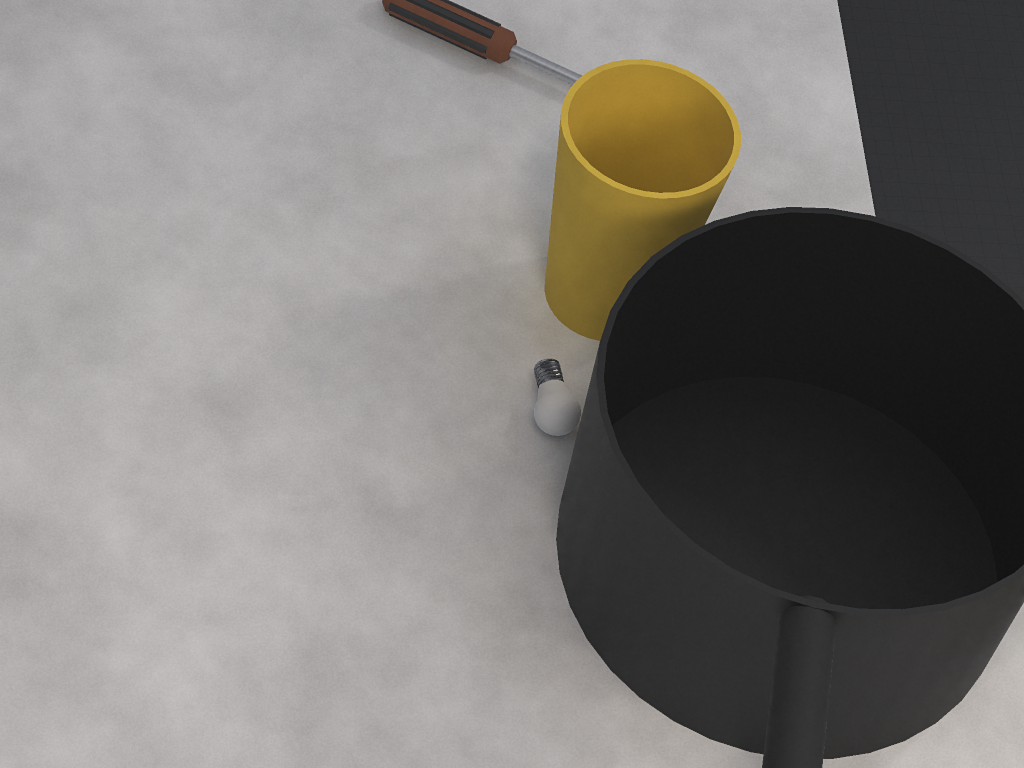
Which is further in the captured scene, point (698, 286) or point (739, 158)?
point (739, 158)

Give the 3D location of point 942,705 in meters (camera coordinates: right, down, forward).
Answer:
(0.176, 0.131, 1.256)

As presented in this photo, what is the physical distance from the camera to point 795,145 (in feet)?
4.768

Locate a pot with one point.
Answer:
(803, 478)

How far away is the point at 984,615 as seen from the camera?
3.907 feet

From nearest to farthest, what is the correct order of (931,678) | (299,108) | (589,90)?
1. (931,678)
2. (589,90)
3. (299,108)

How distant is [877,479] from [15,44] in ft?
1.453

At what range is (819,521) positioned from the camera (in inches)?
51.95

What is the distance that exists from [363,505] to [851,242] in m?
0.233

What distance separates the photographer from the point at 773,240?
1.286m

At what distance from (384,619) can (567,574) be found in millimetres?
79

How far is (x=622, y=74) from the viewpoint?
1314mm

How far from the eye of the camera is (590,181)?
1276 millimetres

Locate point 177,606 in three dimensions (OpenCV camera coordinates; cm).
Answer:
(-13.6, 9.1, 125.0)

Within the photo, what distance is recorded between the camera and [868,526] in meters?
1.322

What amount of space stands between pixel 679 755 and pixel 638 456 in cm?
14.5

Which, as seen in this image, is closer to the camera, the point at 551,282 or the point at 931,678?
the point at 931,678

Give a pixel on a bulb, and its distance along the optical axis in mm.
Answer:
[554,400], 1317 mm

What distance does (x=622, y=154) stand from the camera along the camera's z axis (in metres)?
1.351
